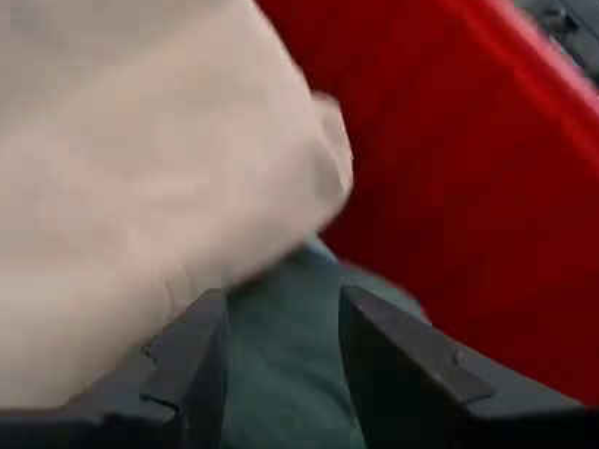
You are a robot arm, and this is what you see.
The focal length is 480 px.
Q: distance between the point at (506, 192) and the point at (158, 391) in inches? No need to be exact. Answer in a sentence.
The point at (158, 391) lies at a distance from the point at (506, 192) of about 9 in.
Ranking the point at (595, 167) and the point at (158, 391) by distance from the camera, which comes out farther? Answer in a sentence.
Of the pair the point at (595, 167) and the point at (158, 391), the one farther out is the point at (595, 167).
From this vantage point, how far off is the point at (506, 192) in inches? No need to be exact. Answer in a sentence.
The distance between the lens and the point at (506, 192) is 10 in.
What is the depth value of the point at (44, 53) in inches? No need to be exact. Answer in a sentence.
Measured from the camera, the point at (44, 53) is 6 in away.
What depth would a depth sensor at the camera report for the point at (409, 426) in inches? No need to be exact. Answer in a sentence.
The point at (409, 426) appears at a camera distance of 3 in.
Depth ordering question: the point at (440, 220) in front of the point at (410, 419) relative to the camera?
no
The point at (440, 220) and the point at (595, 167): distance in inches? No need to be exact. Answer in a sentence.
Measured in 3D, the distance from the point at (440, 220) to the point at (595, 167) is 3 in.
